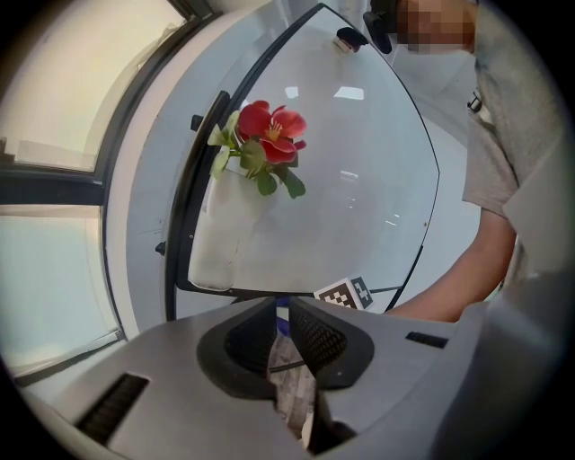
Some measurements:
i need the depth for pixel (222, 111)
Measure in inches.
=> around 5.6 in
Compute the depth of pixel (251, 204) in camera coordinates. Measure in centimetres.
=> around 14.1 cm
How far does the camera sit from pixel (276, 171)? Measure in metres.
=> around 0.109 m
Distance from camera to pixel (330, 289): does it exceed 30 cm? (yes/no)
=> no
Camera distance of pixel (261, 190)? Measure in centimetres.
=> around 11.0 cm
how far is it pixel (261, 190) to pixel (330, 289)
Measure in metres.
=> around 0.196 m
